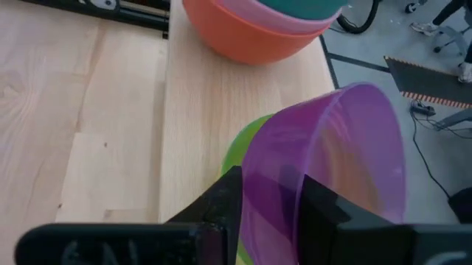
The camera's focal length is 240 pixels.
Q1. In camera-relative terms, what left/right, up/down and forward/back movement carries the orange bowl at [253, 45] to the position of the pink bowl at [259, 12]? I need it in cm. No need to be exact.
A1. 0 centimeters right, then 1 centimeter up, then 3 centimeters back

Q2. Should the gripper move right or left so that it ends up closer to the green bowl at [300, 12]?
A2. Right

